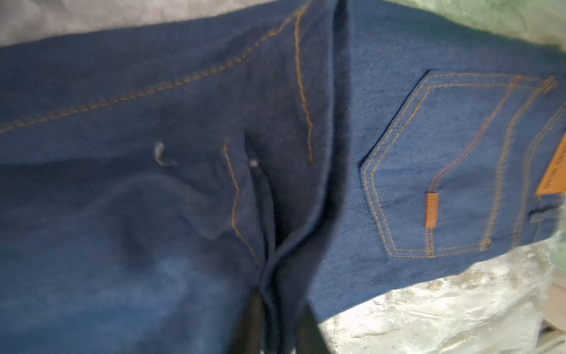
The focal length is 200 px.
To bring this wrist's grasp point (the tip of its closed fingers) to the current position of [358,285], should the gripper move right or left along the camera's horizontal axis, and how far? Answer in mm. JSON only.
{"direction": "right", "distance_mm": 75}

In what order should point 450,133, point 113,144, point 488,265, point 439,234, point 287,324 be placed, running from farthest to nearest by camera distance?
1. point 488,265
2. point 439,234
3. point 450,133
4. point 113,144
5. point 287,324

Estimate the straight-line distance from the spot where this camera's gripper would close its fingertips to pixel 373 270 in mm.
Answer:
125

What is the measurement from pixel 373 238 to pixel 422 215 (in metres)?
0.046

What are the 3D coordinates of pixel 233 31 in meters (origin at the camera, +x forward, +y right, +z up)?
(0.116, -0.026, 0.083)

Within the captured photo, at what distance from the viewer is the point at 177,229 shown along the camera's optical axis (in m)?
0.132

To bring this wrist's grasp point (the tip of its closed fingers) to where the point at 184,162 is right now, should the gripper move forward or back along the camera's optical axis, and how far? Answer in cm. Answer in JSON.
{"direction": "forward", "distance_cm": 3.1}

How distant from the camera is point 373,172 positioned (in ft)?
0.512

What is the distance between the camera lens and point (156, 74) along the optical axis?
0.373 ft

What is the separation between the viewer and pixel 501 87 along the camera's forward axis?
5.65 inches

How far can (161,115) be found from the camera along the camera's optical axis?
0.382 ft

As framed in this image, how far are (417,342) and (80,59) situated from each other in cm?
39.3

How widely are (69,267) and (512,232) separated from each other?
37.6 cm

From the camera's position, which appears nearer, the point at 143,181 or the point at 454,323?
the point at 143,181

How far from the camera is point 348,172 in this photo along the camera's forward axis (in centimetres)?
11.5

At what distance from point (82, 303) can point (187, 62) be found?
151 millimetres

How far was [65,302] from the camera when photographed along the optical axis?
119 mm

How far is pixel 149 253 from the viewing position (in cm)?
12.9

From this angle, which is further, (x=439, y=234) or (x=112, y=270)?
(x=439, y=234)

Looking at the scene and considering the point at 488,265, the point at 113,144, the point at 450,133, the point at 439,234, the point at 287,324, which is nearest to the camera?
the point at 287,324

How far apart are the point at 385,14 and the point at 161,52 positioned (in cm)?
13.1

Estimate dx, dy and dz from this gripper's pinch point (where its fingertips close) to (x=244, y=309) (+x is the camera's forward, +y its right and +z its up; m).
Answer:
(-0.017, -0.012, 0.005)

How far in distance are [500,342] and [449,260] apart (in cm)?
25.6

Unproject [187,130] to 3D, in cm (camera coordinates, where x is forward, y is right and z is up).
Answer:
(12.0, -5.5, 3.0)

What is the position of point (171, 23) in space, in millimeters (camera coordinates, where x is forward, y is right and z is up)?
(114, -61, 86)

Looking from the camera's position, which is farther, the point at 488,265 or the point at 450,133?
the point at 488,265

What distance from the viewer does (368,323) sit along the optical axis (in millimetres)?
210
